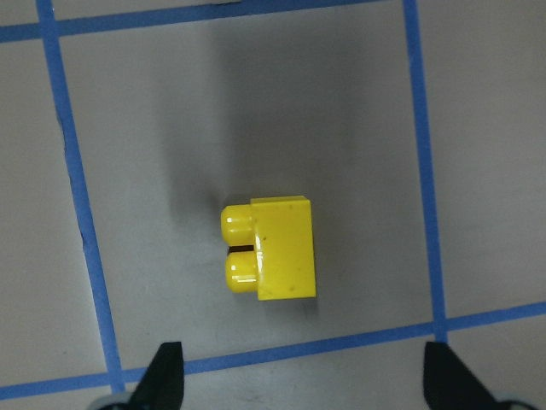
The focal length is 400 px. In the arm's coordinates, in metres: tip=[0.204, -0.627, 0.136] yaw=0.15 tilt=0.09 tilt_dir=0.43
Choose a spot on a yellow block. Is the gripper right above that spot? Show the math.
Yellow block: pixel (277, 269)
Going straight down, the gripper lands at: (283, 285)
Gap right in the picture ≈ -0.003 m
Gap up in the picture ≈ 0.011 m
Picture right, in the arm's axes = (cos(yaw), sin(yaw)) = (cos(0.15), sin(0.15)) = (0.989, 0.149)
Picture up, in the arm's axes = (-sin(yaw), cos(yaw)) = (-0.149, 0.989)
Move = gap right · picture right + gap up · picture up = -0.003 · (0.989, 0.149) + 0.011 · (-0.149, 0.989) = (-0.005, 0.010) m
Goal = tip + move = (0.204, -0.627) + (-0.005, 0.010) = (0.199, -0.617) m
Distance to move = √((-0.005)² + 0.010²) = 0.011 m
Lined up (within 0.02 m)? 0.011 < 0.02, so yes
